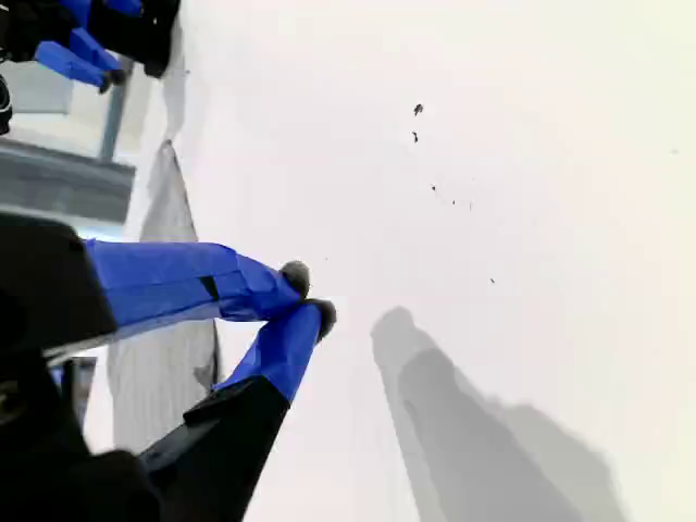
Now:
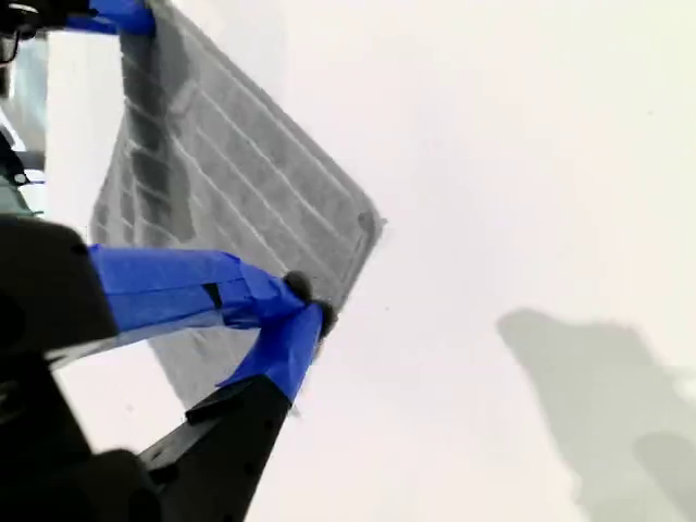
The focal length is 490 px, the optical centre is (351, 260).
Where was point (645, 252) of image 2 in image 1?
[309, 378]
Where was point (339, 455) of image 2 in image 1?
out of view
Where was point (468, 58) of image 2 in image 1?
[256, 209]
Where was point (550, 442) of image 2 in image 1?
out of view
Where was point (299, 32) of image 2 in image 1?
[203, 189]
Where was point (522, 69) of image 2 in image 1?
[273, 218]
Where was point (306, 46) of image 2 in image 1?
[204, 199]
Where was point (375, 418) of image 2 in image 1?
out of view
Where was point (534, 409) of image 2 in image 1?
out of view
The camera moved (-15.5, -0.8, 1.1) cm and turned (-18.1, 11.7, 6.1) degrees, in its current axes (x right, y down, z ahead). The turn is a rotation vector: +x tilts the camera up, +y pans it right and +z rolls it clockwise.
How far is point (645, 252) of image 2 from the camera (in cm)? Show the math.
Same point in image 1: (309, 378)
Lens distortion: small
Corrected for the turn = (309, 378) rotated by (18.1, -11.7, -6.1) degrees = (212, 231)
Disparity in x = 212 - 645 = -433 px
Pixels from centre = 212 - 351 = -139 px
Depth = (focal length · move right - pixels from centre · move ahead) / disparity = (490 · (-15.5) - (-139) · 1.1) / (-433) = (-7595 - (-152.9)) / (-433) = -7442.1 / (-433) = 17.2 cm
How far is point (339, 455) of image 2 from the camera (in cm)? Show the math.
Same point in image 1: out of view, so can't triangulate
Depth by eye ≈ 31.0 cm
